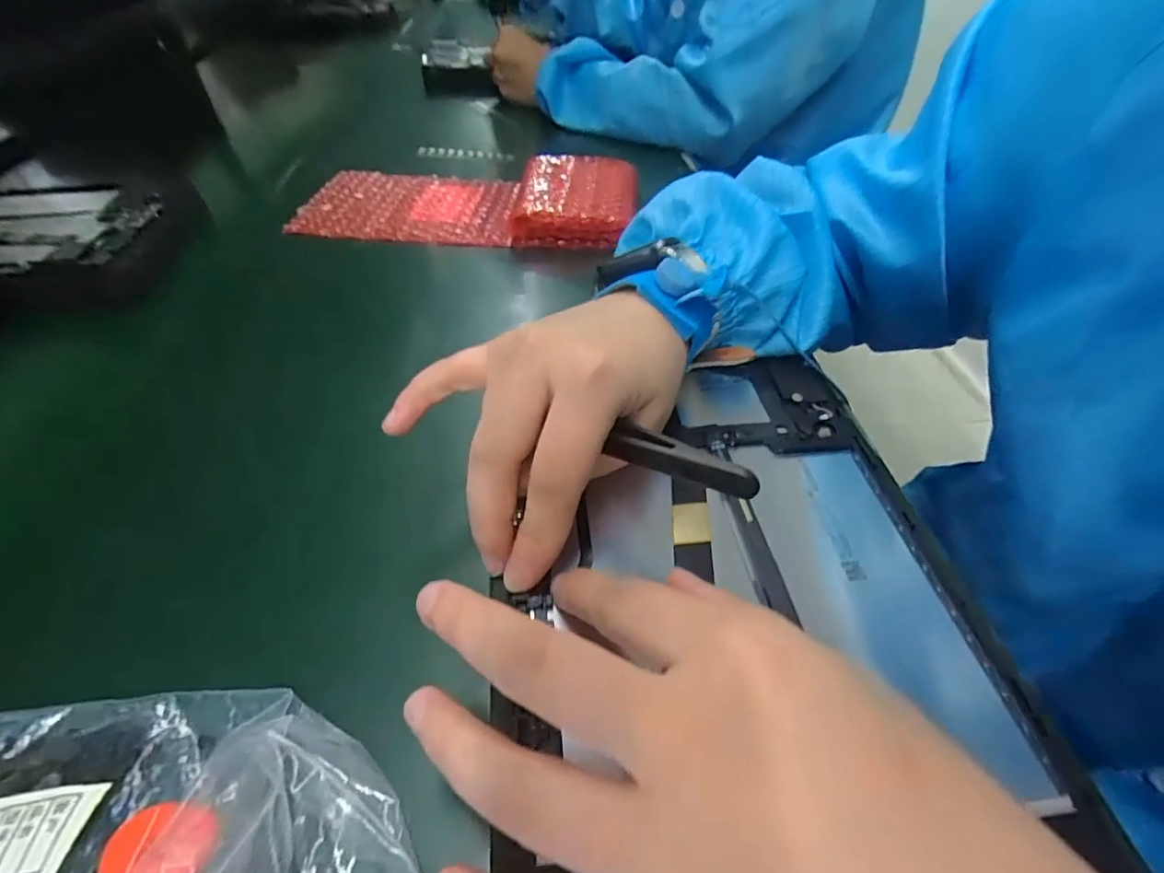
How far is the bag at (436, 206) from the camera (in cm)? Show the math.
Edge pixels: (309, 199), (637, 208)
Actual size ≈ 26.9 cm
Apparent size = √((637 - 309)² + (208 - 199)²) = 328 px
Focal length ≈ 540 px
Distance from the camera = focal length · actual size / apparent size = 540 · 26.9 / 328 = 44.3 cm
